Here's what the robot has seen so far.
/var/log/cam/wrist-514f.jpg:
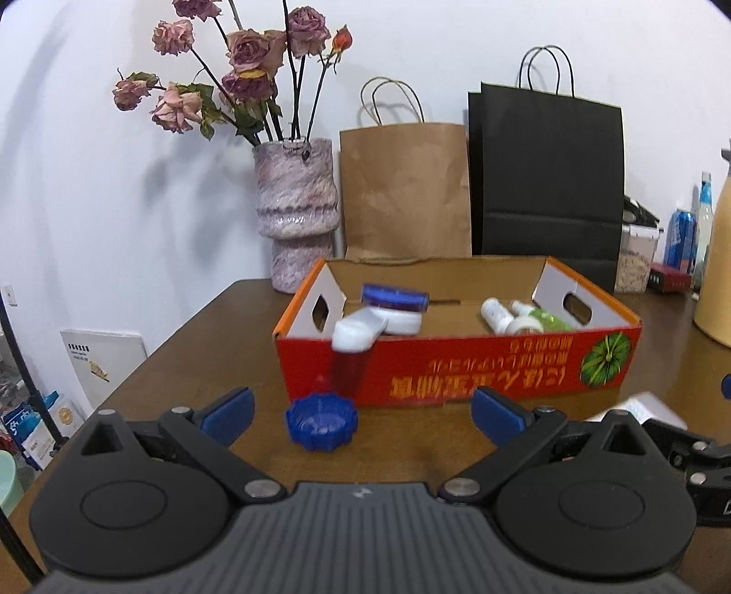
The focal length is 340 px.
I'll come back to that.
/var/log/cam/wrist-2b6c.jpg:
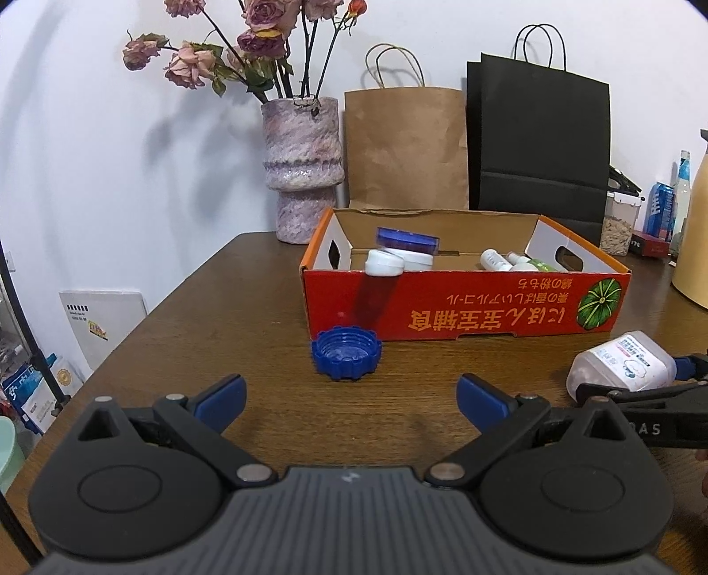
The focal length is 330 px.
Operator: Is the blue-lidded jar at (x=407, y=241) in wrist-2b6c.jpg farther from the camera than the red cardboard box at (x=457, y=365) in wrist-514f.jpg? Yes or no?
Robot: yes
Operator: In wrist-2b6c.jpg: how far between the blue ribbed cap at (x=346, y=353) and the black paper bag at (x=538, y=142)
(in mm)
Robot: roughly 448 millimetres
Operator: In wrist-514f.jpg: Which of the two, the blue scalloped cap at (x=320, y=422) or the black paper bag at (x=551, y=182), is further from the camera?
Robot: the black paper bag
